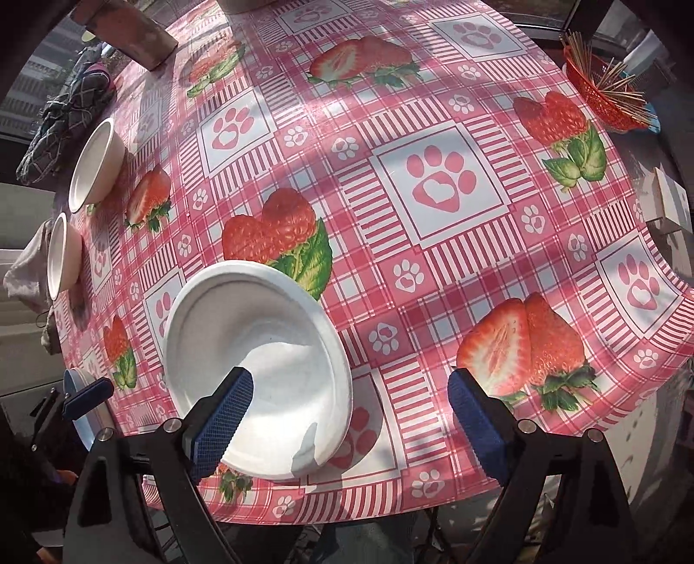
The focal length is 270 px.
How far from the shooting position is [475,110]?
0.160 meters

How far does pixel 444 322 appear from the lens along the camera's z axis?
0.575ft

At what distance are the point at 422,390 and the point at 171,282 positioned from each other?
0.791 ft

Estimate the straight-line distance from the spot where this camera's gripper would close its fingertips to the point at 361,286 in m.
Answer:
0.073

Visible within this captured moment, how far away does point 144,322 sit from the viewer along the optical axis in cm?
23.0

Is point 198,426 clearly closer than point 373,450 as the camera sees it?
Yes

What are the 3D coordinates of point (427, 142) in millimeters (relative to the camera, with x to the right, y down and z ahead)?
(60, -115, 171)

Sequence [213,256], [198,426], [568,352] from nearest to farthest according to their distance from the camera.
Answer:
1. [198,426]
2. [568,352]
3. [213,256]

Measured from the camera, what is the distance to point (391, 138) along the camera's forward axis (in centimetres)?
17.6

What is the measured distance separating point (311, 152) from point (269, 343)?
150 millimetres

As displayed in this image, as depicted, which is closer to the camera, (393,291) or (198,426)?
(198,426)

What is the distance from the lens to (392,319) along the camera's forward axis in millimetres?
183

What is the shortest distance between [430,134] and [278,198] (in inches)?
5.07

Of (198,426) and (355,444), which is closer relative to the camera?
(198,426)

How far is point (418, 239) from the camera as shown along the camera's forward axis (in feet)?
0.584

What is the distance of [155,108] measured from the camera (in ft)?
0.728

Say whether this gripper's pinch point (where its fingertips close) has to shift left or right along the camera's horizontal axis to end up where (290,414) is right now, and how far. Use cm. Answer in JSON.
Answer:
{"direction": "left", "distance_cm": 4.3}

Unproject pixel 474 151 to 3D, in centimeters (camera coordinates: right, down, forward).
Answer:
(9.5, -10.9, 16.4)

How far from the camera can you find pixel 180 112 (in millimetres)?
213

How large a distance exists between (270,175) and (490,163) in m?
0.173

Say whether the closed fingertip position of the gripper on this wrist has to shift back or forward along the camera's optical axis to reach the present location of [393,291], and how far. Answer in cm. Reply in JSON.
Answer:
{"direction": "forward", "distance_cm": 5.4}

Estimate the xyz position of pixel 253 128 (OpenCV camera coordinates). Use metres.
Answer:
(-0.085, -0.151, 0.196)

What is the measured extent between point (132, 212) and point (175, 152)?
87mm

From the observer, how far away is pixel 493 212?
165 mm

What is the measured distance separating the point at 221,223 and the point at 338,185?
0.104 m

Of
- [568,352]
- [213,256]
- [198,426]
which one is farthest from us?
[213,256]

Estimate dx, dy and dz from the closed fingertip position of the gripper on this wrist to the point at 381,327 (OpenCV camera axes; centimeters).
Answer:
(2.2, -1.5, 5.6)
